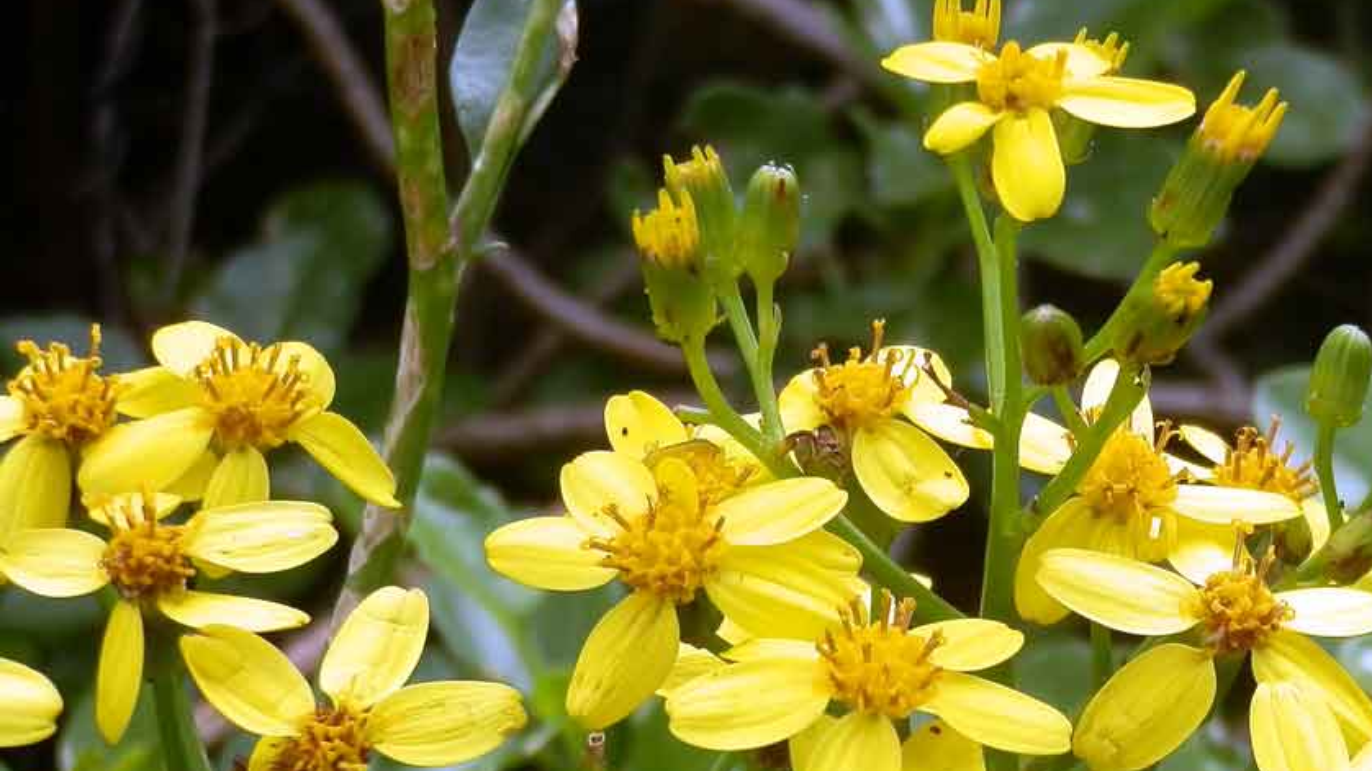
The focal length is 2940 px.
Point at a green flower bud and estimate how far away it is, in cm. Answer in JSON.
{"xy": [770, 221], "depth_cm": 19.9}
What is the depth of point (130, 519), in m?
0.186
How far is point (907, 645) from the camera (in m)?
0.182
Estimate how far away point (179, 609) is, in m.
0.184
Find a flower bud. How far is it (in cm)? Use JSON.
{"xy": [1214, 166], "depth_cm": 19.4}
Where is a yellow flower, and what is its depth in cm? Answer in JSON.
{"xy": [871, 704], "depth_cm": 18.0}
